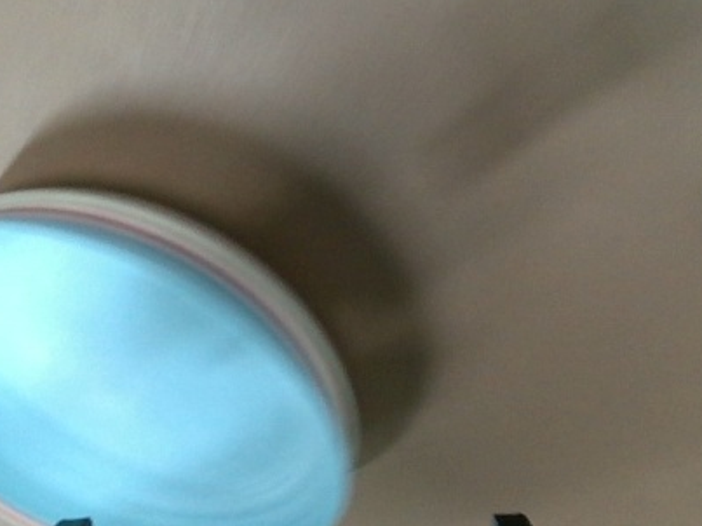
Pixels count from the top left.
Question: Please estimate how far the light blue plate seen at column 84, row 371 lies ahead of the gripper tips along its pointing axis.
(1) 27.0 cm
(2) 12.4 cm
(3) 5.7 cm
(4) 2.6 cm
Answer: 2

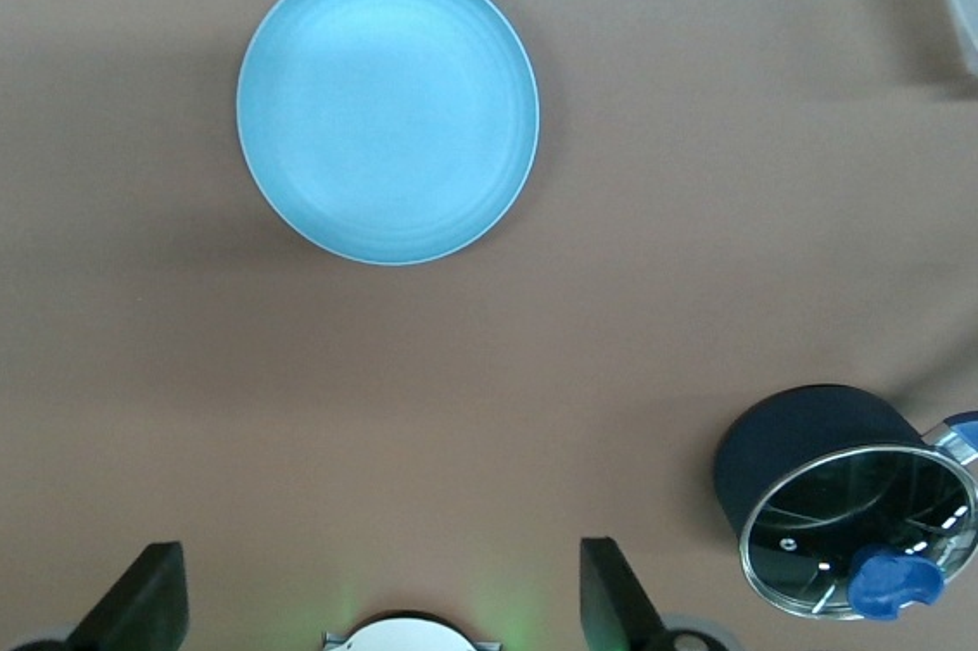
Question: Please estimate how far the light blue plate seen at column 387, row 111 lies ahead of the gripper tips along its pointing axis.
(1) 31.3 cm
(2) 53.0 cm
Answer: 1

